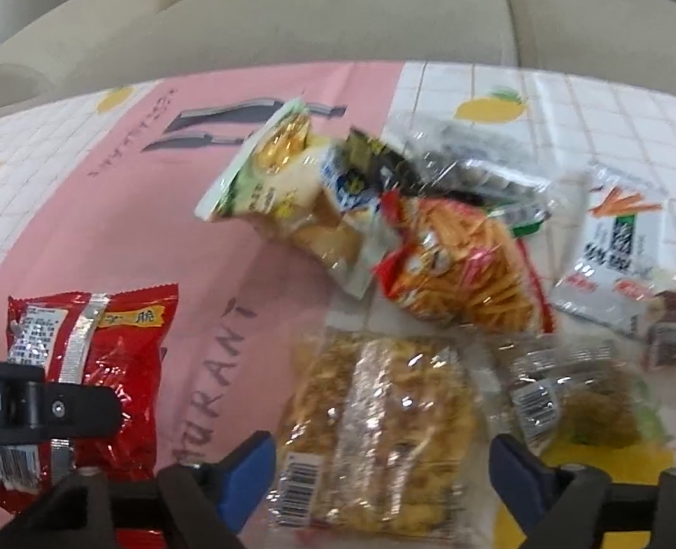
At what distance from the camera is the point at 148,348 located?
0.181 m

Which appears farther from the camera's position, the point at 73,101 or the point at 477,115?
the point at 73,101

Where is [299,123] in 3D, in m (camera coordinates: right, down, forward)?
(-0.024, -0.090, 0.274)

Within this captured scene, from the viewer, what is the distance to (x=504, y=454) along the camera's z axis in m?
0.106

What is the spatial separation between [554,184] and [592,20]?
1.475 ft

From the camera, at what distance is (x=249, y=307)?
0.260m

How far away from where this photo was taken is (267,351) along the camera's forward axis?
9.40 inches

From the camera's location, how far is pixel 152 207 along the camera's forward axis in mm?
339

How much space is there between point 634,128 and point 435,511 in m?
0.371

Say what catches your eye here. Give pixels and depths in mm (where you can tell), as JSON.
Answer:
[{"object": "beige sofa", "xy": [392, 7], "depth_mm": 596}, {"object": "white carrot pack", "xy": [615, 256], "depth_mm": 241}, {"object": "green-white bag", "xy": [290, 179], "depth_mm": 240}, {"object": "small clear pack", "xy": [583, 403]}]

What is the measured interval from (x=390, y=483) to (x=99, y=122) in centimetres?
50.0

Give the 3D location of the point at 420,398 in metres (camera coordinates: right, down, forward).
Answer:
(0.032, 0.048, 0.180)

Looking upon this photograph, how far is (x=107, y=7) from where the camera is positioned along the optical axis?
2.781 ft

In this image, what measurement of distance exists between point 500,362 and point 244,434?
0.389 feet

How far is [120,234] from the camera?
0.324 m

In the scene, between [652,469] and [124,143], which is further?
[124,143]

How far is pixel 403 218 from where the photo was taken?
218 millimetres

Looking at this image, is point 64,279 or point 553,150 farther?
point 553,150
